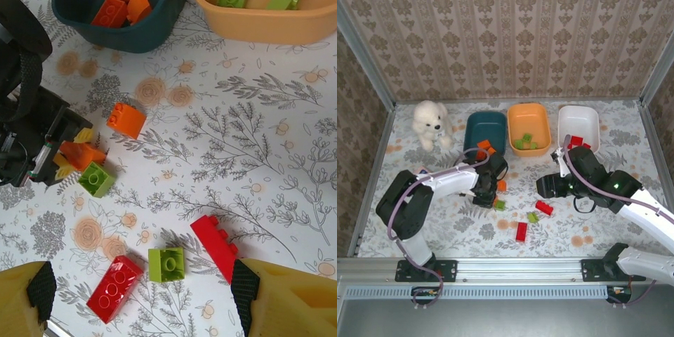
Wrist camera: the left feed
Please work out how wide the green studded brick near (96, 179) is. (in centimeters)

3.7 centimeters.

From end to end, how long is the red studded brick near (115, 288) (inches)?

2.7 inches.

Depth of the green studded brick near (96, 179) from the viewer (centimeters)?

33.6 centimeters.

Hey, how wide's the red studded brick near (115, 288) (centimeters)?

3.3 centimeters.

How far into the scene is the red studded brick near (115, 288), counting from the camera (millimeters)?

290 millimeters.

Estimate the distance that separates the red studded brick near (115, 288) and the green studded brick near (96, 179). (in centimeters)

12.6 centimeters.

